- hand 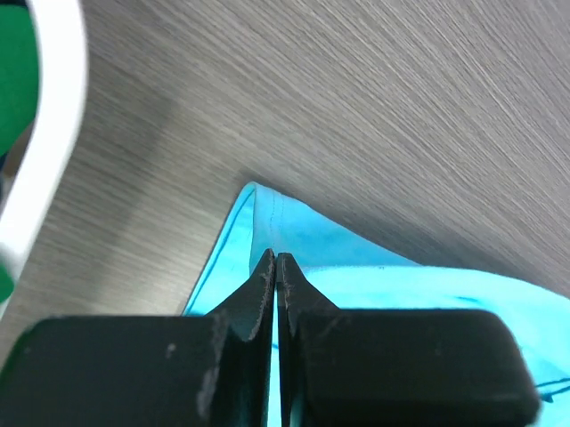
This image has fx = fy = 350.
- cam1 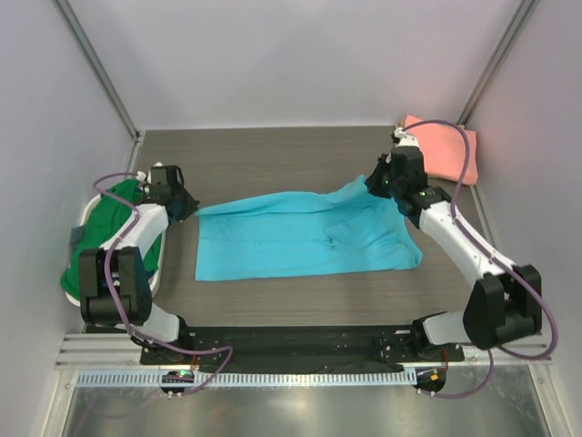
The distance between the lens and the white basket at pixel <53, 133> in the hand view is 9.5 cm.
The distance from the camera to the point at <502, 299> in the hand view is 29.5 cm.
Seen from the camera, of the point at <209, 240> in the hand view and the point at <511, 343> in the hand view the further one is the point at <209, 240> in the hand view.
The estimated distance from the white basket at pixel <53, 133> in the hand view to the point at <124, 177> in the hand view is 9.1 cm.
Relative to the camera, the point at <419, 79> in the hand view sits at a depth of 23.3 cm.
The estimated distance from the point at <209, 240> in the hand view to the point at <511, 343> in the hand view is 18.8 cm.
